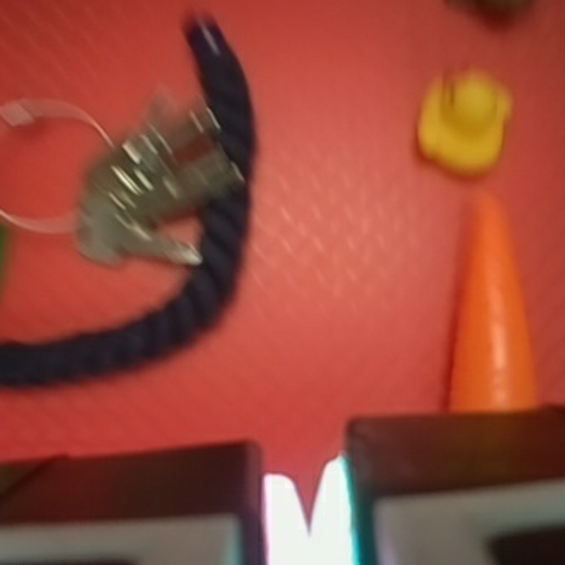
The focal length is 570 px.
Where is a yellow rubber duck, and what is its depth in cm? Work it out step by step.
Position in the image: (466, 104)
Opposite edges: (422, 111), (504, 130)
Size in the image = √((504 - 422)² + (130 - 111)²) = 84 px
True size ≈ 3.0 cm
Distance = focal length · true size / size in the image = 570 · 3.0 / 84 = 20.4 cm
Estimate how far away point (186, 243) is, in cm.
20.8
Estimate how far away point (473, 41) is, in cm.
21.7
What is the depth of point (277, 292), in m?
0.21
